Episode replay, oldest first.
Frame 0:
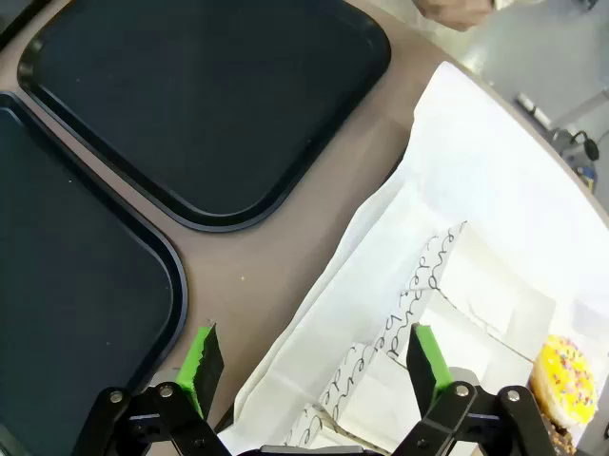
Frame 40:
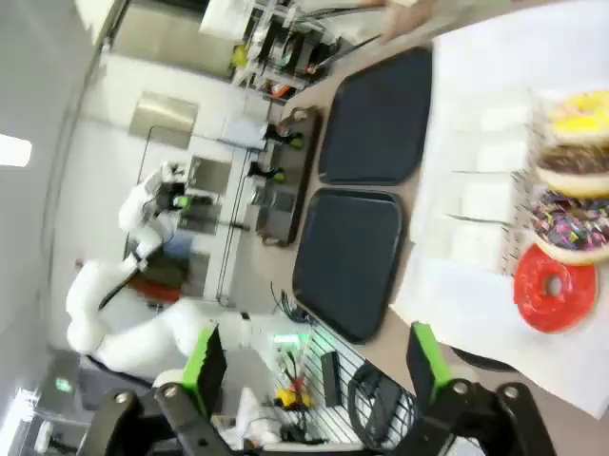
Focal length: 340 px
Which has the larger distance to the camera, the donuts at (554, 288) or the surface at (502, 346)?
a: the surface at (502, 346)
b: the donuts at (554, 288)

a

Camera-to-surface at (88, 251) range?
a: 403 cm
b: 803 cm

a

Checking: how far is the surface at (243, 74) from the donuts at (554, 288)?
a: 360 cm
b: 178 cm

a

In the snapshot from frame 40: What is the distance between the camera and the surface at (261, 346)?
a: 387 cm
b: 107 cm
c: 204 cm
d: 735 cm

b

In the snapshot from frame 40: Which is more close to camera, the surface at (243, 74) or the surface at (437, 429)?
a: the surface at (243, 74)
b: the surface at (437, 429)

b

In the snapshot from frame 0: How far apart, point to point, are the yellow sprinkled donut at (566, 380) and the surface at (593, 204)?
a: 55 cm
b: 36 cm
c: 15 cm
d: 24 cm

d

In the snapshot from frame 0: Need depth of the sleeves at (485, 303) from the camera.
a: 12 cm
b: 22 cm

b

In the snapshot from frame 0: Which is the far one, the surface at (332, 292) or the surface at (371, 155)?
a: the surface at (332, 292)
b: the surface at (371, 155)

b

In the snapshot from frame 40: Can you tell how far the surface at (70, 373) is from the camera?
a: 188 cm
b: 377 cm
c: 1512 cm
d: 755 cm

b

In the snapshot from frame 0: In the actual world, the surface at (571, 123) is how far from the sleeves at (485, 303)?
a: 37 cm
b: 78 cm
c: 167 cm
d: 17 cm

c

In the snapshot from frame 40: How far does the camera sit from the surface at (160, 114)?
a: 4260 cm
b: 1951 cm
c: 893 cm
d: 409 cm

d

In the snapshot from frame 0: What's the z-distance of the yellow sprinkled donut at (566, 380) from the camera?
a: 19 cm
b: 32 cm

a

